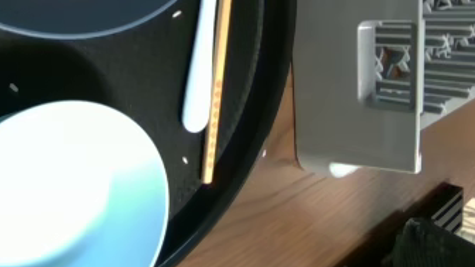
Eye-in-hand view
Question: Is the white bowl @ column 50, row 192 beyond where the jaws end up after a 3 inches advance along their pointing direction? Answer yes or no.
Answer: yes

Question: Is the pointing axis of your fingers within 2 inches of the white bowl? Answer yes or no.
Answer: no

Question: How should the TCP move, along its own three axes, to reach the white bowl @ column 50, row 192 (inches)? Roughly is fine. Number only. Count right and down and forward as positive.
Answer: -3, 4, 5

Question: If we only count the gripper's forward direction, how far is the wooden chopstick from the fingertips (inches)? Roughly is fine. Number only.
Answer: 9

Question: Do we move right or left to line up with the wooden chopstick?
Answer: right

